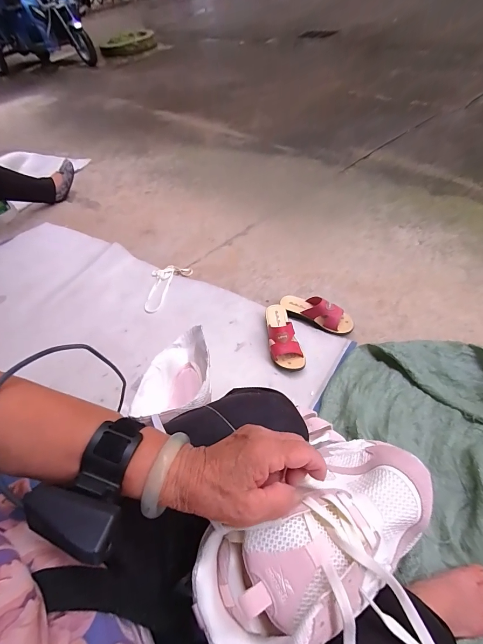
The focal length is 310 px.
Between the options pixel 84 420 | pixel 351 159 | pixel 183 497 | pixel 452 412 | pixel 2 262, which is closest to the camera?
pixel 183 497

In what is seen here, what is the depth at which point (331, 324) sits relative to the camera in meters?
0.929

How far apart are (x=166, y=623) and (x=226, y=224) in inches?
51.59

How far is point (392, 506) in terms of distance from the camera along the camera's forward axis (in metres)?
0.266

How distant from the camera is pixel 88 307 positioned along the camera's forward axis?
3.721 feet

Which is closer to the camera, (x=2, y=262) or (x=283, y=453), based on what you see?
(x=283, y=453)

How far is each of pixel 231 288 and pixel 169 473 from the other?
0.915 metres

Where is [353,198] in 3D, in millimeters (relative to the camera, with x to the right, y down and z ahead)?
(508, -562, 1417)

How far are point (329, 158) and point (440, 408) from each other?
1427 millimetres

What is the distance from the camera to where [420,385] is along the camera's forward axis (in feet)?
2.588

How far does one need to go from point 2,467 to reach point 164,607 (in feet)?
0.675

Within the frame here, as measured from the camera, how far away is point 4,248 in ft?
4.739

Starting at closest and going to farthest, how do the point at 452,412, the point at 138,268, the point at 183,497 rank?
the point at 183,497
the point at 452,412
the point at 138,268

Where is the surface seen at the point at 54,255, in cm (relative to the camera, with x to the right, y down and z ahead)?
(-81.6, -29.0, 136.0)

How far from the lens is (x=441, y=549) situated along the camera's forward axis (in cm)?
58.4

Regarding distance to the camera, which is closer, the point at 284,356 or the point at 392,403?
the point at 392,403

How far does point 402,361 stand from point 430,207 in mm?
860

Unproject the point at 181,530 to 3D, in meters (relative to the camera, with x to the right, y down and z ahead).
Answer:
(-0.060, 0.208, 0.312)

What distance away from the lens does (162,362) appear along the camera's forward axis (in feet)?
1.844

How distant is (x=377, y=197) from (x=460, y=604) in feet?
4.518

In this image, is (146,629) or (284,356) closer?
(146,629)

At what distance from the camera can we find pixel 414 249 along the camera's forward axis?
1.145 m

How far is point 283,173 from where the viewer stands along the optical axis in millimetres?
1631
